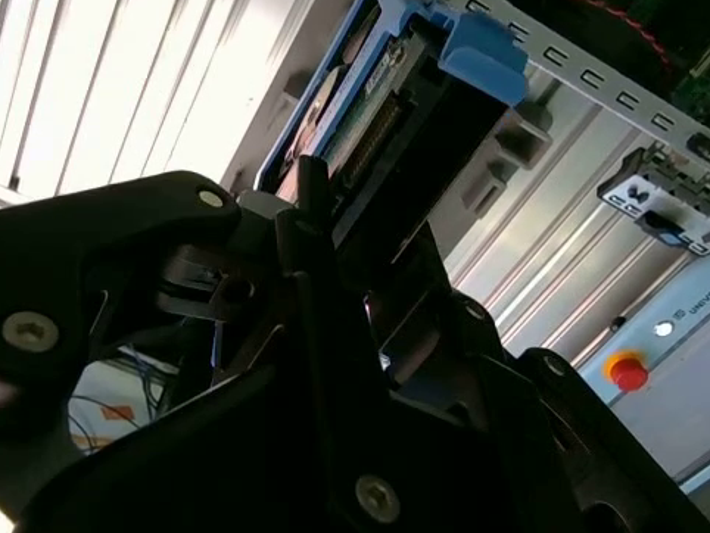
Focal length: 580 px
Is the surface at [103, 128] or the surface at [360, 504] the nearer one?

It's the surface at [360, 504].

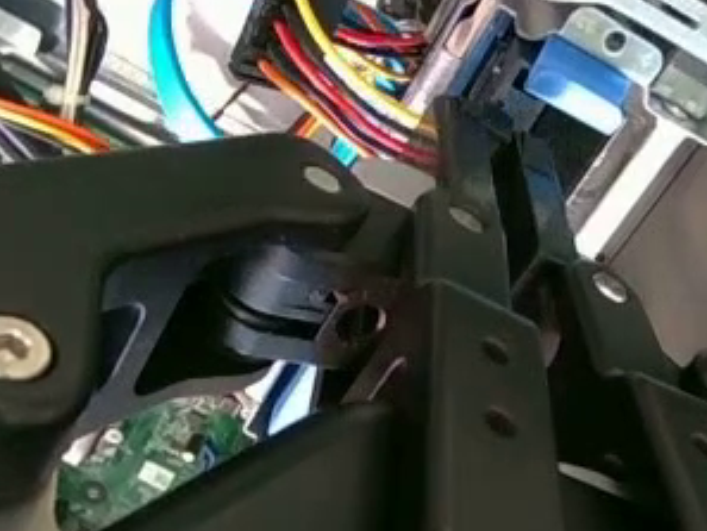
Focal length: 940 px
Is the surface at [348, 479] or the surface at [591, 289] the nearer one?

It's the surface at [348, 479].

